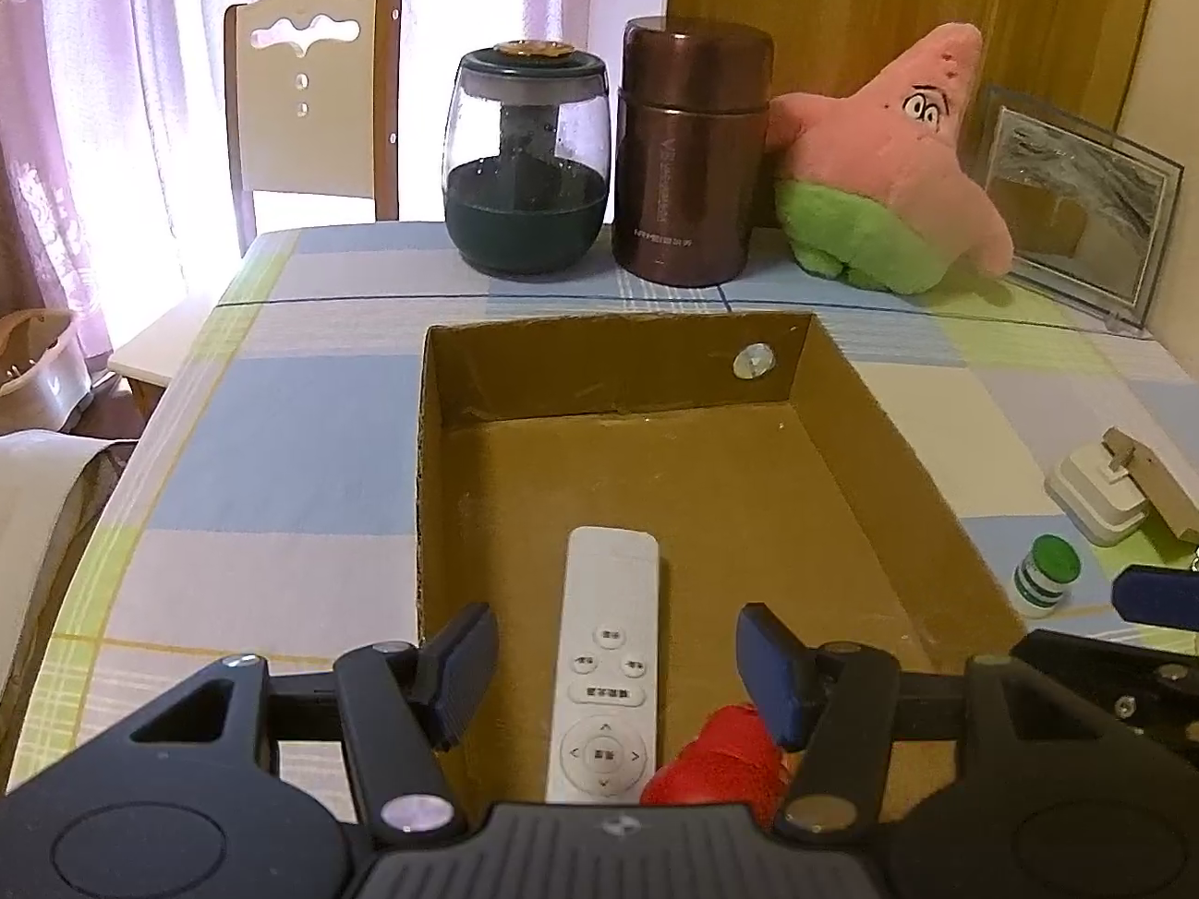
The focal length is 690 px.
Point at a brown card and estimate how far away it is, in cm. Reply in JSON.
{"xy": [1161, 490], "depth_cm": 33.2}
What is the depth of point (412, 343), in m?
0.431
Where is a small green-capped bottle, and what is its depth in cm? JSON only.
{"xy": [1047, 569], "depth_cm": 28.7}
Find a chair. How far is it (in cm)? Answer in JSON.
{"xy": [317, 103], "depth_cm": 98.4}
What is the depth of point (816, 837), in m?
0.057
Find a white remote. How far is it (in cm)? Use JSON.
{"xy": [608, 662], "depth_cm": 25.8}
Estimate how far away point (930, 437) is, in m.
0.400
